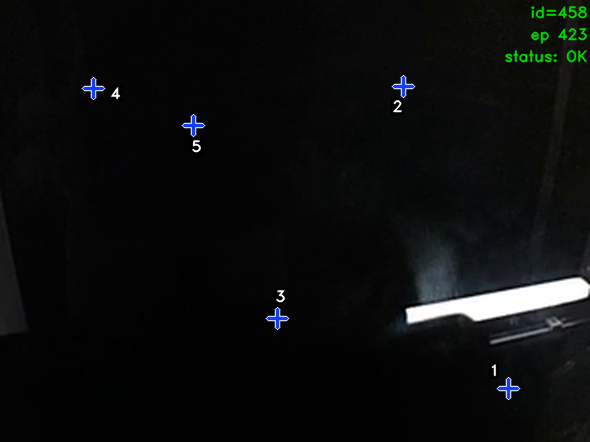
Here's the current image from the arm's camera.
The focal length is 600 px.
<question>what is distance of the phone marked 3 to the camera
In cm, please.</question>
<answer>I'd estimate 8.9 cm.</answer>
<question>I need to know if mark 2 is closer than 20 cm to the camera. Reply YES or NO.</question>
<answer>YES</answer>
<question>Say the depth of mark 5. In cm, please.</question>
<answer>Maybe 8.7 cm.</answer>
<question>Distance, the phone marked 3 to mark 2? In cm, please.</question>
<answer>Somewhere around 4.0 cm.</answer>
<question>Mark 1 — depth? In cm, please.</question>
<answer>I'd say 9.3 cm.</answer>
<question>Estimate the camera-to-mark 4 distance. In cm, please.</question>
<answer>I'd estimate 8.6 cm.</answer>
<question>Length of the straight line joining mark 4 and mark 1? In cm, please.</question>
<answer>Close to 8.2 cm.</answer>
